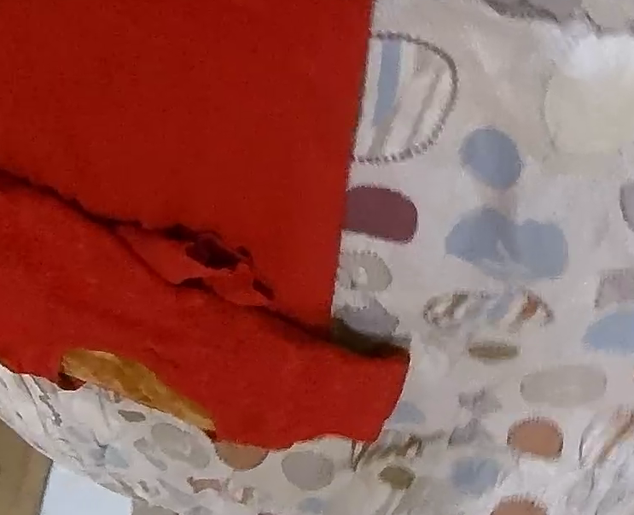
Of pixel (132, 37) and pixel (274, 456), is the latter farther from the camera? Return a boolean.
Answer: True
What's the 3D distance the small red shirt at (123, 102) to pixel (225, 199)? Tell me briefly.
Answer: Just about 75 mm.
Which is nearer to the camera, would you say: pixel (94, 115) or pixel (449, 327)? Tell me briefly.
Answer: Closer: pixel (94, 115)
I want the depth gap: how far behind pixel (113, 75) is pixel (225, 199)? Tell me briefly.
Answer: Around 62 mm deeper.
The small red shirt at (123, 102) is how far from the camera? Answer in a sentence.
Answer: It's roughly 269 mm from the lens.
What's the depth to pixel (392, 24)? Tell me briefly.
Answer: Roughly 238 mm.
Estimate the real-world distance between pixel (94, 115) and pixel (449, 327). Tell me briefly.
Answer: Close to 263 mm.
